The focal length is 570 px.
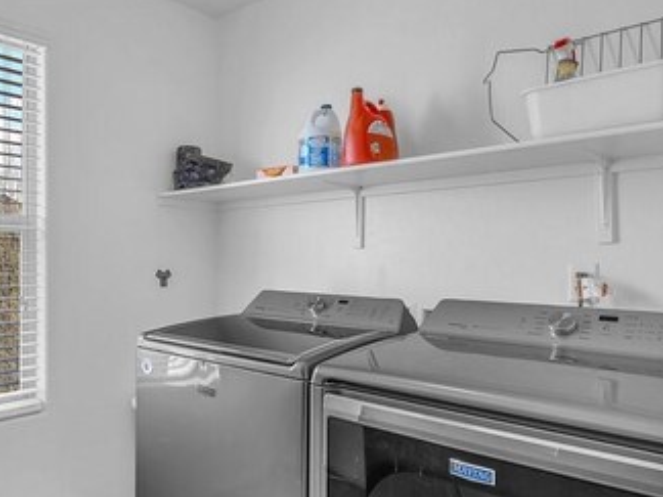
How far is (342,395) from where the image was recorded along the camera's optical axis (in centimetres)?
140

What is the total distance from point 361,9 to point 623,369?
67.4 inches

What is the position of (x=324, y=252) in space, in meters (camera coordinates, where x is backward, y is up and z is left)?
(-2.47, -0.02, 0.05)

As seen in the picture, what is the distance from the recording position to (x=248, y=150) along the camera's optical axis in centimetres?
279

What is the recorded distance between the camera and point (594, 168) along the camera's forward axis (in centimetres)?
194

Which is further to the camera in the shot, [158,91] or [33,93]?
[158,91]

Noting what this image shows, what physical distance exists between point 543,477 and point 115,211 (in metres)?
1.92

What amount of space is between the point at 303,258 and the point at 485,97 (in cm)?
93

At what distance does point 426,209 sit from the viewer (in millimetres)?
2241

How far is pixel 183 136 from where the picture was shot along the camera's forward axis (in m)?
2.72

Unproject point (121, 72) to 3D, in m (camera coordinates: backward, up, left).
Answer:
(-2.44, 0.77, 0.93)

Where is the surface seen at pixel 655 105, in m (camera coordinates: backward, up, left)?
(-1.64, 0.34, -0.77)

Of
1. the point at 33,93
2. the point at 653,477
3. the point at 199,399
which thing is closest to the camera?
the point at 653,477

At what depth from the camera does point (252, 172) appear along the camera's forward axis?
2.77m

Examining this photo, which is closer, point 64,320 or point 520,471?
point 520,471

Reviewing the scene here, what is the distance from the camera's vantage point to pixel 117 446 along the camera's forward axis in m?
2.35

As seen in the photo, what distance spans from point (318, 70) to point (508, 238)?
3.59 feet

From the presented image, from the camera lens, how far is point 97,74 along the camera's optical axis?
234cm

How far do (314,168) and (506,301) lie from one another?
2.64 ft

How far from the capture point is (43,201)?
212 cm

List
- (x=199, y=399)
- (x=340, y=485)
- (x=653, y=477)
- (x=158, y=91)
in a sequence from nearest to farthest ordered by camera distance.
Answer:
1. (x=653, y=477)
2. (x=340, y=485)
3. (x=199, y=399)
4. (x=158, y=91)

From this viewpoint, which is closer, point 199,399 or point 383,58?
point 199,399

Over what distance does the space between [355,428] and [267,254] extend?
1393 mm
